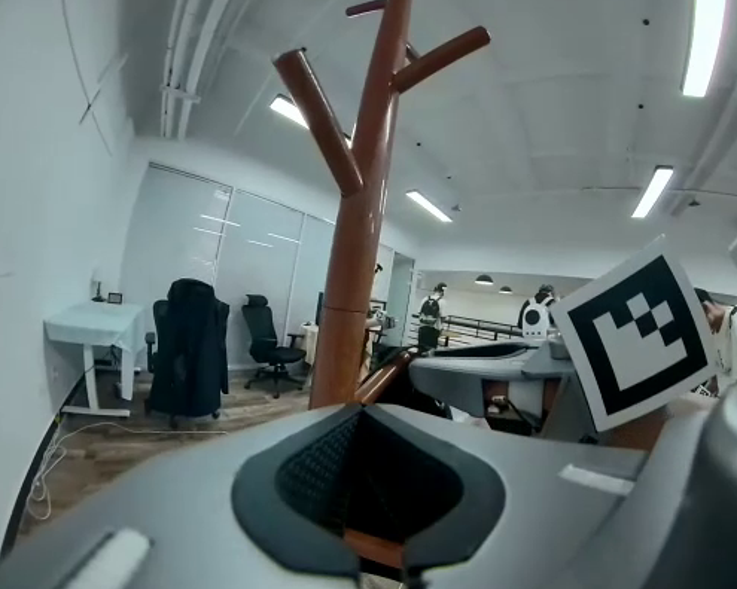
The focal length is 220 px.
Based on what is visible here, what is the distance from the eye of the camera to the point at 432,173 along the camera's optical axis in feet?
11.942

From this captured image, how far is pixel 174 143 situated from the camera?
5.679 feet

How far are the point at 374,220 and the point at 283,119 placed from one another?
335.5cm

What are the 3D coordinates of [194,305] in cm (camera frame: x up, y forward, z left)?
(-7.5, 129.4, 118.1)

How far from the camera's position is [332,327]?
0.137 meters

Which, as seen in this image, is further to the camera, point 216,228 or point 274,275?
point 274,275

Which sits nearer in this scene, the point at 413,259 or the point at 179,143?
the point at 179,143

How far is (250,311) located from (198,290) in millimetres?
1196

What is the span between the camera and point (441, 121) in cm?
243.5

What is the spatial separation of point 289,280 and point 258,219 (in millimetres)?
930

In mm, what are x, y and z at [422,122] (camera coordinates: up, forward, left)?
(2288, 2527, -722)

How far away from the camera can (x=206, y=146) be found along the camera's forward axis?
199.2 cm

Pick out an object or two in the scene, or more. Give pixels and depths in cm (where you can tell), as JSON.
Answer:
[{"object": "pole", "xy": [359, 216], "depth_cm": 13.8}, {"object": "desk", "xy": [90, 327]}]

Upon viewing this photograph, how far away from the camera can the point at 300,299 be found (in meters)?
3.206

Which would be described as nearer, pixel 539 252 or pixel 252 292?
pixel 252 292

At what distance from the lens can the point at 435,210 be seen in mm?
3405

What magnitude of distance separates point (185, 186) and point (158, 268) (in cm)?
95.9

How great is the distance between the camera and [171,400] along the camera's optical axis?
116.0cm
